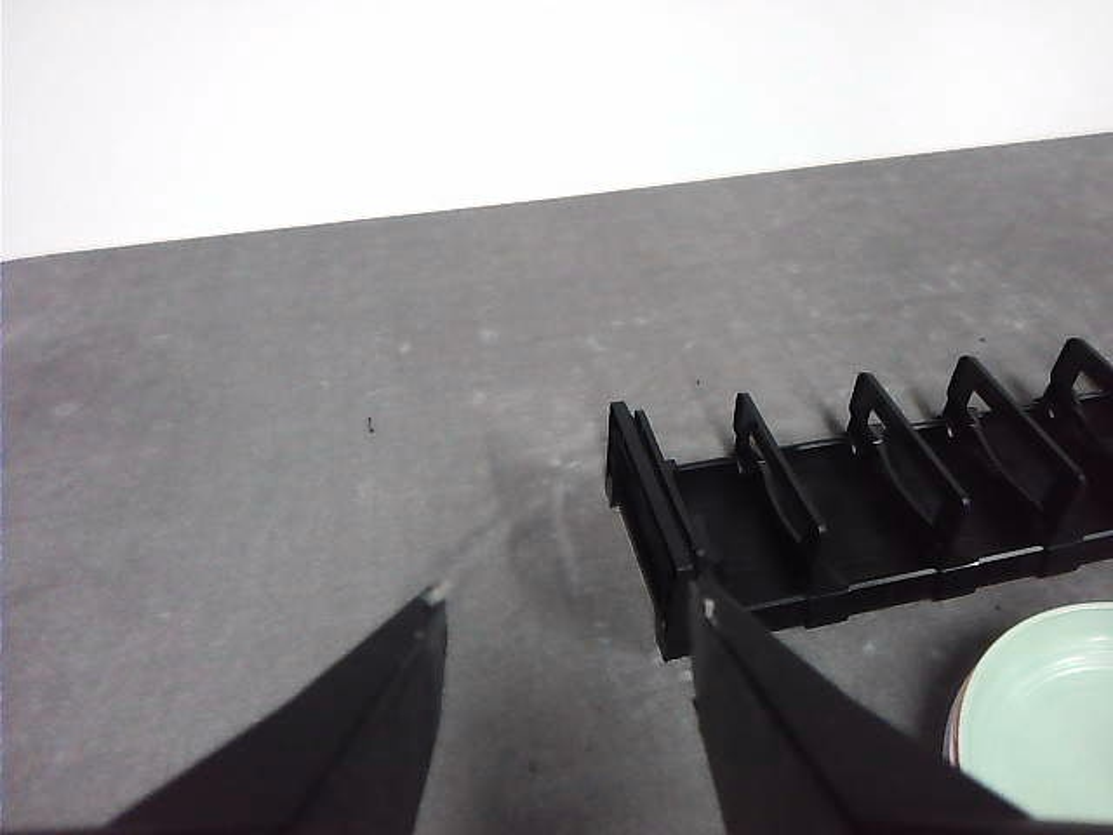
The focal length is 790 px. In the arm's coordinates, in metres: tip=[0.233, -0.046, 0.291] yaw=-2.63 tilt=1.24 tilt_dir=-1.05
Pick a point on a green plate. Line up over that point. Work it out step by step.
Green plate: at (1033, 729)
Where the gripper would land: below the image
Gap right in the image ≈ 0.217 m
Gap up in the image ≈ 0.123 m
Image right, in the arm's axes = (cos(yaw), sin(yaw)) = (cos(-2.63), sin(-2.63)) = (-0.872, -0.490)
Image up, in the arm's axes = (-sin(yaw), cos(yaw)) = (0.490, -0.872)
Move = gap right × image right + gap up × image up = 0.217 × (-0.872, -0.490) + 0.123 × (0.490, -0.872) = (-0.129, -0.214) m
Goal = tip + move = (0.233, -0.046) + (-0.129, -0.214) = (0.104, -0.260) m
Length of the move = √((-0.129)² + (-0.214)²) = 0.250 m
Lined up already (within 0.02 m)? 0.250 ≥ 0.02, so no
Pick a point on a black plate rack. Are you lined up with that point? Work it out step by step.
Black plate rack: at (894, 512)
Where the gripper would land: below the image
Gap right in the image ≈ 0.184 m
Gap up in the image ≈ 0.249 m
Image right, in the arm's axes = (cos(yaw), sin(yaw)) = (cos(-2.63), sin(-2.63)) = (-0.872, -0.490)
Image up, in the arm's axes = (-sin(yaw), cos(yaw)) = (0.490, -0.872)
Move = gap right × image right + gap up × image up = 0.184 × (-0.872, -0.490) + 0.249 × (0.490, -0.872) = (-0.038, -0.307) m
Goal = tip + move = (0.233, -0.046) + (-0.038, -0.307) = (0.195, -0.353) m
Length of the move = √((-0.038)² + (-0.307)²) = 0.309 m
Lined up (within 0.02 m)? 0.309 ≥ 0.02, so no
